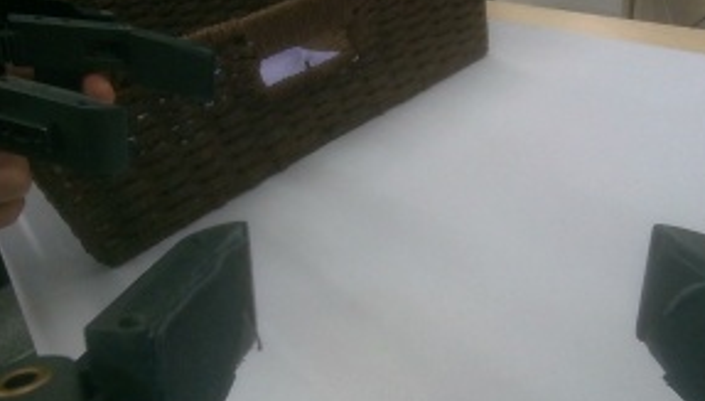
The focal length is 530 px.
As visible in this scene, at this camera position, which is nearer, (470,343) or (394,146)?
(470,343)

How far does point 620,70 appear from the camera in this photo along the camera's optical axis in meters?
0.423

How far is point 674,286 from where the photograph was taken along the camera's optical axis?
83mm

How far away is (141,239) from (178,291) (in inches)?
12.66

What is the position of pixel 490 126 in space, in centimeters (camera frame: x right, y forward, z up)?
(10.4, 39.6, 5.5)

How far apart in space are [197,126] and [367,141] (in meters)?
0.127

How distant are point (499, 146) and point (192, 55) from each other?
218 mm

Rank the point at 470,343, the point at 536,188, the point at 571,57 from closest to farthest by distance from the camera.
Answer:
1. the point at 470,343
2. the point at 536,188
3. the point at 571,57

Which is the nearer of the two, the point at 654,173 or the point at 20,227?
the point at 654,173

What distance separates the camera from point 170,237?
1.223ft

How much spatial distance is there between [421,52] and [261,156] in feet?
0.539

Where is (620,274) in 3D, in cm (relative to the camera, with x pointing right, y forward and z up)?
(13.5, 25.7, -3.7)

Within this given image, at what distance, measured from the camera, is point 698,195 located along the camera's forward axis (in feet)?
0.945

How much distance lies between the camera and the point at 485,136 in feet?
1.270

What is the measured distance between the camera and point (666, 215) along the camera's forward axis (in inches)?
11.07

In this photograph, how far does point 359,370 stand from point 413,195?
136mm

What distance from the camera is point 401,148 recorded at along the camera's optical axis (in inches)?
15.68

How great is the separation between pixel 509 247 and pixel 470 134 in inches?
5.05

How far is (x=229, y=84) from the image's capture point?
0.361 meters

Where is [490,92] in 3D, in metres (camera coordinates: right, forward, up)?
(0.116, 0.441, 0.090)

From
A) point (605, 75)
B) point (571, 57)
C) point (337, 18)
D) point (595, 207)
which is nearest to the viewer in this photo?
point (595, 207)

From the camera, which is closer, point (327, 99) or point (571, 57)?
point (327, 99)

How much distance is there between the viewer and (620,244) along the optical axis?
0.272 metres
